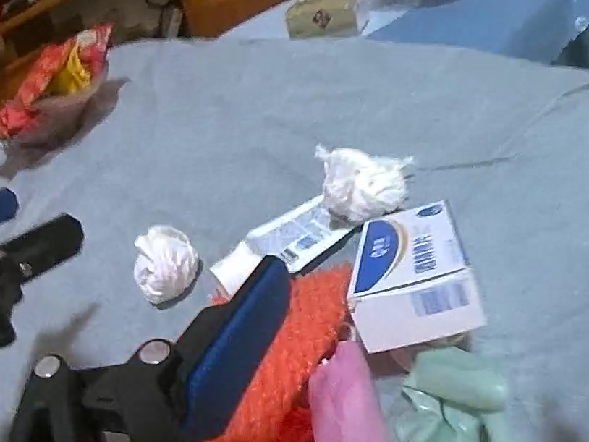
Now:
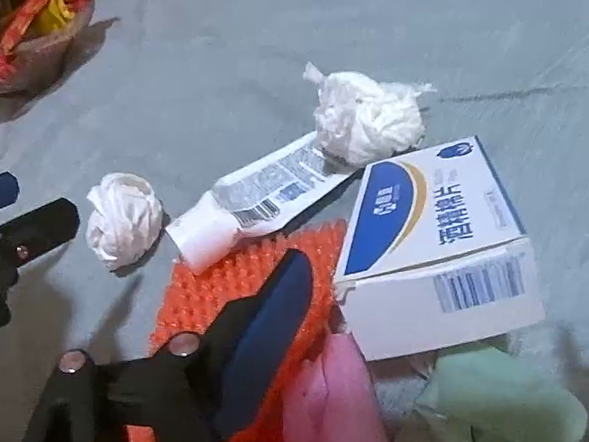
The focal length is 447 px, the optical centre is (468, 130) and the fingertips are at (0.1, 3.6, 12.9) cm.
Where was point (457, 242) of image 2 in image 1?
[426, 271]
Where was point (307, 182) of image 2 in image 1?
[318, 235]
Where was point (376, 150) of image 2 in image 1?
[371, 210]
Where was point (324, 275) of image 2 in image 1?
[336, 300]
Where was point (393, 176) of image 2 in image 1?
[384, 230]
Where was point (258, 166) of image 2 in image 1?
[278, 223]
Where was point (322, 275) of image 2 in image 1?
[335, 300]
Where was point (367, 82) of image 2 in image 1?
[362, 156]
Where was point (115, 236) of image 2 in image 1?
[162, 276]
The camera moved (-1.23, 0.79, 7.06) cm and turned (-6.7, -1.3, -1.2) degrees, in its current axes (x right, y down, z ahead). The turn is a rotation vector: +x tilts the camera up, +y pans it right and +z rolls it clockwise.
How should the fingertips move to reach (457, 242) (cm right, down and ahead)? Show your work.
Match in image 1: (426, 271)
Lens distortion: too large to triangulate
Depth by eye ~ 12.0 cm
Right of the camera = (x - centre x) * depth / focal length = (457 - 468) * 12.0 / 447 = -0.3 cm
Down from the camera = (y - centre y) * depth / focal length = (242 - 130) * 12.0 / 447 = 3.0 cm
From the fingertips = (right, down, depth) - fingertips = (-0.3, 3.0, 12.0) - (0.1, 3.6, 12.9) = (-0.4, -0.6, -0.9) cm
Between the fingers? yes
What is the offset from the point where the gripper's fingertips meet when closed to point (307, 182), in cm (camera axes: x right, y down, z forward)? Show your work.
Match in image 1: (318, 235)
Lens distortion: too large to triangulate
Depth by eye ~ 22.1 cm
Right of the camera ~ -8.4 cm
Down from the camera ~ 2.7 cm
From the fingertips = (right, down, depth) - fingertips = (-8.4, 2.7, 22.1) - (0.1, 3.6, 12.9) = (-8.5, -0.9, 9.2) cm
Between the fingers? no
